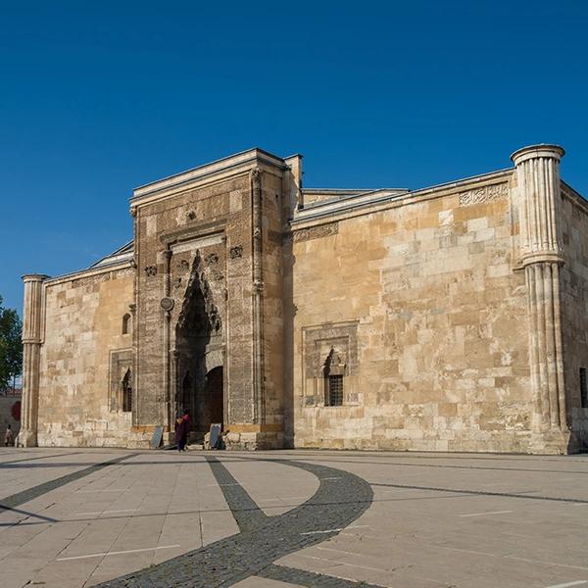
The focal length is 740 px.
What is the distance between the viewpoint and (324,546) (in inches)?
215

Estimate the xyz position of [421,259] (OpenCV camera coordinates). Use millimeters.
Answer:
(3489, -949, 20172)

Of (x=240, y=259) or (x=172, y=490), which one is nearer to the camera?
(x=172, y=490)

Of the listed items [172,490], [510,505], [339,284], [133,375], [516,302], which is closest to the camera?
[510,505]

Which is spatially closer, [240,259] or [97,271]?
[240,259]

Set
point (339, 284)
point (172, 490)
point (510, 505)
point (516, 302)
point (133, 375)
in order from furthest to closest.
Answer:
point (133, 375) > point (339, 284) > point (516, 302) > point (172, 490) > point (510, 505)

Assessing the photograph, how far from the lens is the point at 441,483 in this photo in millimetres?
9898

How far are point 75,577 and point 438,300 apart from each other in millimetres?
15919

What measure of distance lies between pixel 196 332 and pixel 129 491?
52.9ft

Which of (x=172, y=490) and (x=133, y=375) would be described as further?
(x=133, y=375)

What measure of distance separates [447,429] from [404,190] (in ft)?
25.7

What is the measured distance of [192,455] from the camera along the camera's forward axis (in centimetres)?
1984

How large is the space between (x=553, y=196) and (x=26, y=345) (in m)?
23.6

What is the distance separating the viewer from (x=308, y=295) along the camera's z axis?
22.9m

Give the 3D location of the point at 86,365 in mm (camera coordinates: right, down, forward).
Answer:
(-8420, 2886, 30031)

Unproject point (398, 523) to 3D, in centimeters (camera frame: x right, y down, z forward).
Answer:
(90, 199, 639)

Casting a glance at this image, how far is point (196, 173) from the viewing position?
25125 mm

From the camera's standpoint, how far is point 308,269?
22938mm

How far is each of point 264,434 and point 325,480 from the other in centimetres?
1147

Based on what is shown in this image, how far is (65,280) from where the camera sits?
31750 mm

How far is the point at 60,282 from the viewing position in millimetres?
32000

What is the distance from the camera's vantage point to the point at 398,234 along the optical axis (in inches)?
819

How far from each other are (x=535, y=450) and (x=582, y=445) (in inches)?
51.7
